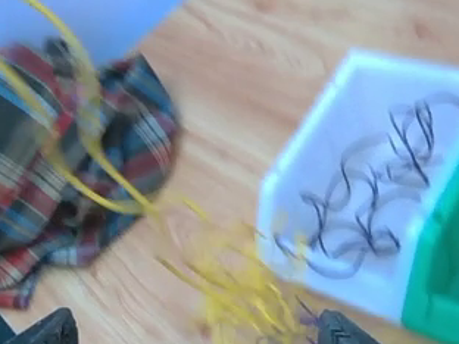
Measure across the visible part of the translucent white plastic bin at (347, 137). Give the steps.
Real size ≈ 18.7 cm
Edges: (314, 290), (413, 60)
Apparent size = √((413 − 314)² + (290 − 60)²) = 250 px
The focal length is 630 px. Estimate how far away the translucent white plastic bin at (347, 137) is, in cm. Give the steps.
Depth = focal length × real size ÷ apparent size = 630 × 18.7 ÷ 250 = 47.1 cm
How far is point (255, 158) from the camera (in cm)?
58.3
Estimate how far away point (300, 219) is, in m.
0.487
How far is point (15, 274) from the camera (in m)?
0.579
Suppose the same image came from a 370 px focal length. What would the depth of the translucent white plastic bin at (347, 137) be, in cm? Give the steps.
Depth = focal length × real size ÷ apparent size = 370 × 18.7 ÷ 250 = 27.7 cm
